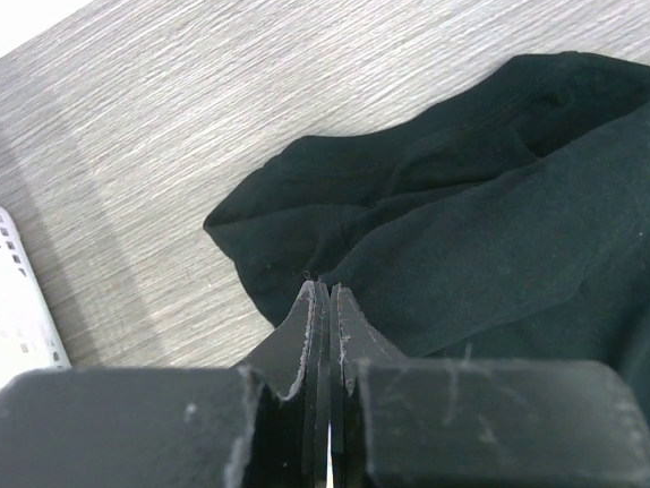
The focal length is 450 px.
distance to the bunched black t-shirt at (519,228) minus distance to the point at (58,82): -4 inches
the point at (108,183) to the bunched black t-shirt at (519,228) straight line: 11 inches
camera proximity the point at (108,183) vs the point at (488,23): The point at (488,23)
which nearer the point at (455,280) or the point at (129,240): The point at (455,280)
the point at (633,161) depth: 9 inches
